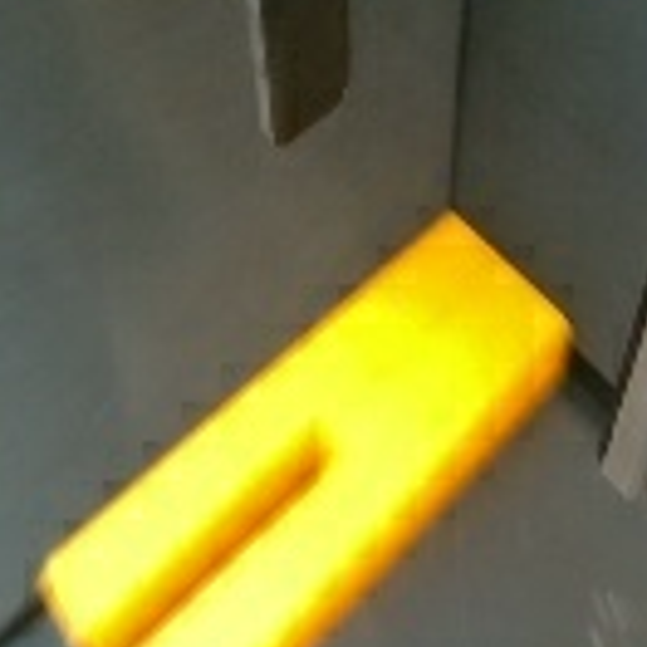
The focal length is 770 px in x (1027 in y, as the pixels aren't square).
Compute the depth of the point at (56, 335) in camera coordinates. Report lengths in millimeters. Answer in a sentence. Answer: The distance from the camera to the point at (56, 335) is 215 mm.
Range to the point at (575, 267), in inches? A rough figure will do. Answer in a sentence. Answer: The camera is separated from the point at (575, 267) by 10 in.
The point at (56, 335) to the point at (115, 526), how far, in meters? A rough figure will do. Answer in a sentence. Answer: Taking depth into account, the point at (56, 335) and the point at (115, 526) are 0.04 m apart.
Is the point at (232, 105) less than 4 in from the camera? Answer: no
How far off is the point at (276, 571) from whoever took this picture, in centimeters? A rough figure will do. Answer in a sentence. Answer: The estimated depth of the point at (276, 571) from the camera is 20 cm.
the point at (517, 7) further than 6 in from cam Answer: yes
